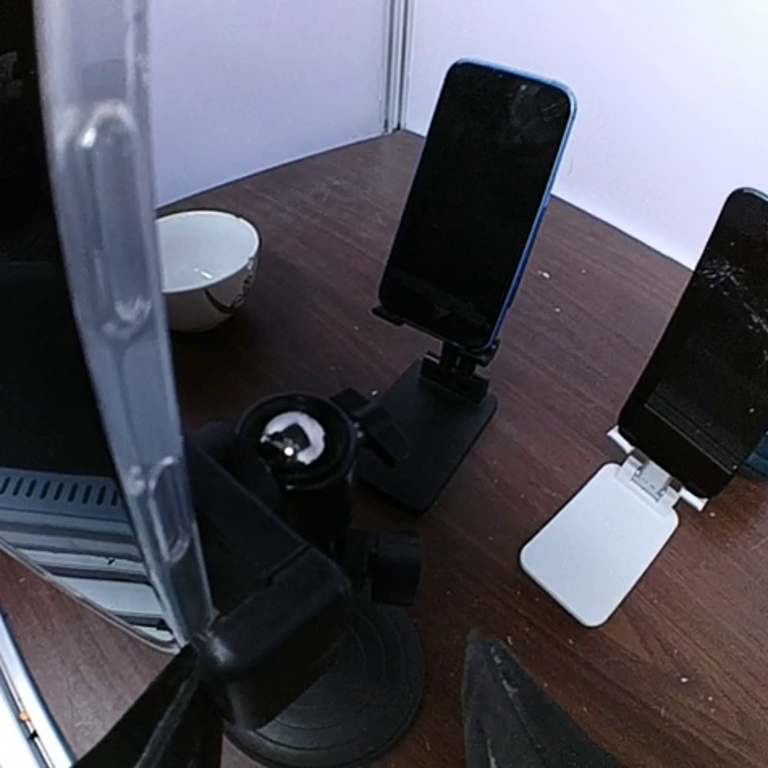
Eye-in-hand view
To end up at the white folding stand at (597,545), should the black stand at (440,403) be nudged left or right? right
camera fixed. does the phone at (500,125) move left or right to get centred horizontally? left
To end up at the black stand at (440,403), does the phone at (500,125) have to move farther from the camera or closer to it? farther
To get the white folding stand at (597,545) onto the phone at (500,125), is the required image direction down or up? up
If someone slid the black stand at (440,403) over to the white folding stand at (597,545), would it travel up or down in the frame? down
